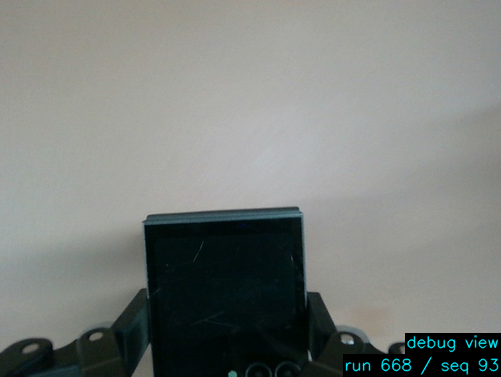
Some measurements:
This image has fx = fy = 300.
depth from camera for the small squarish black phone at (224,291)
The camera is 0.136 m from the small squarish black phone at (224,291).
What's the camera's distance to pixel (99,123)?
0.230 m.
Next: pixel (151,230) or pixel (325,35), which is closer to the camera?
Looks like pixel (151,230).
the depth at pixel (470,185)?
The depth is 0.253 m.
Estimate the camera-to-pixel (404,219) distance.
Somewhere near 0.248 m.
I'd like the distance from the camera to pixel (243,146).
It's roughly 0.238 m from the lens.
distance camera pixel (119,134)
0.231 m.
